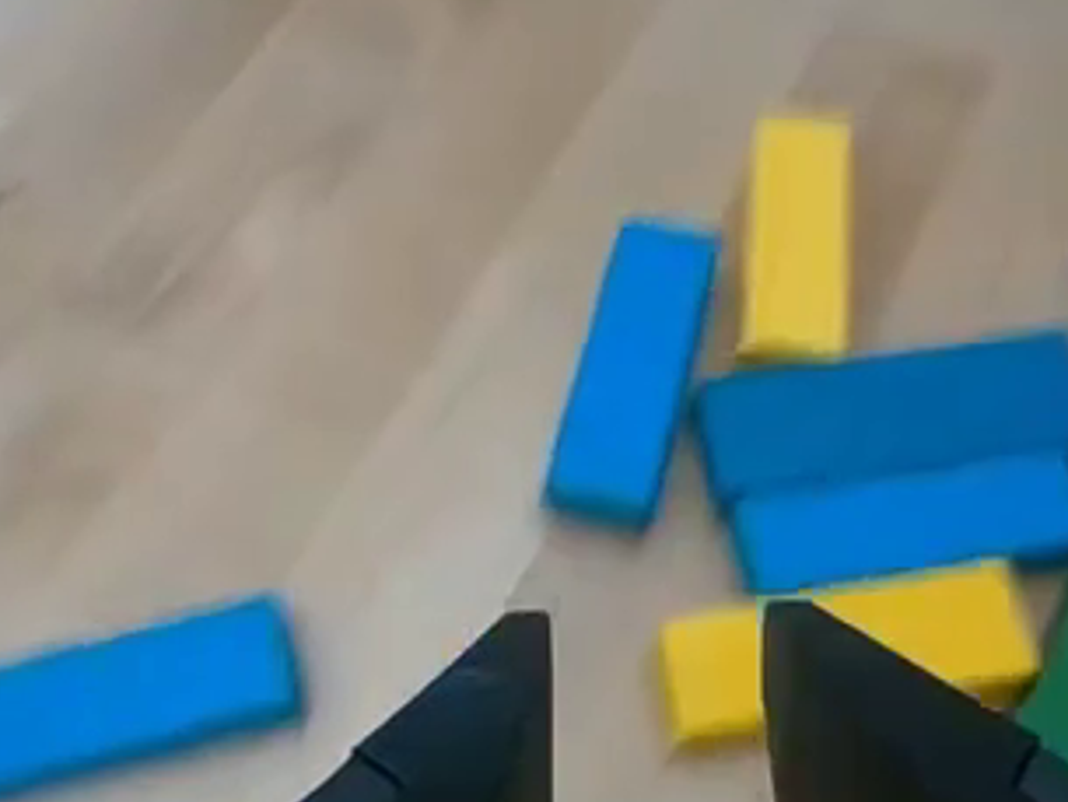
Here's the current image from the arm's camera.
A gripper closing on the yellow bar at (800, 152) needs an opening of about 1 in.
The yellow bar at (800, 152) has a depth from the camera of 11 in.
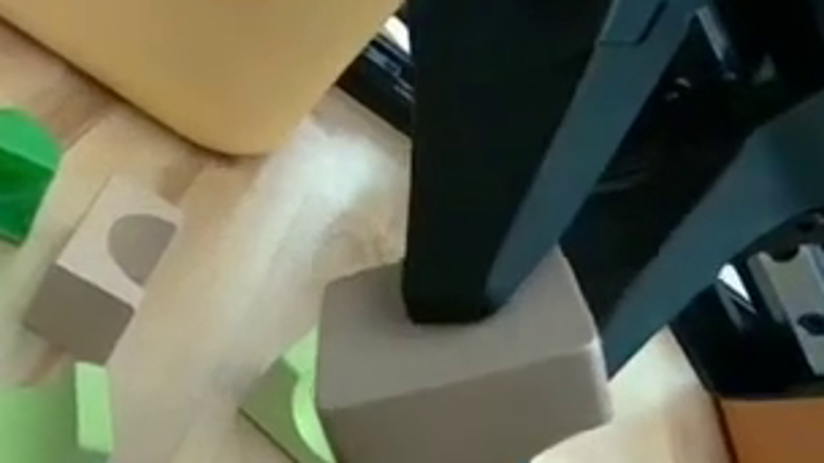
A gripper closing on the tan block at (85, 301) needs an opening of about 1 in.
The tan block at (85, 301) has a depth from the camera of 11 in.
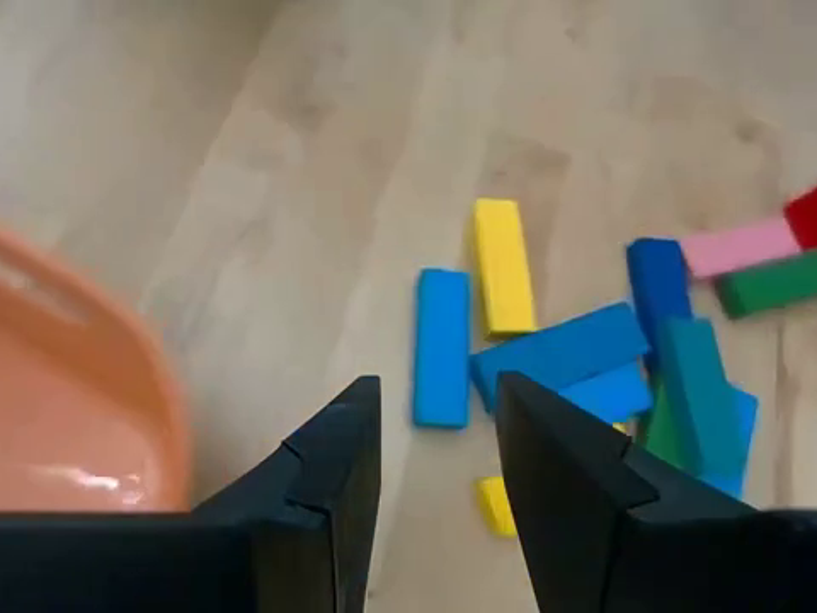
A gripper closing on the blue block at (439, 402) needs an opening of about 1 in.
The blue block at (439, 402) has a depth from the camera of 10 in.
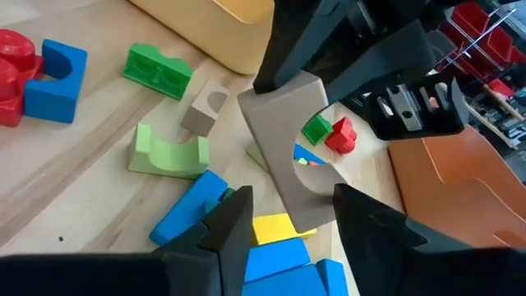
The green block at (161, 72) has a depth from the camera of 11 in.
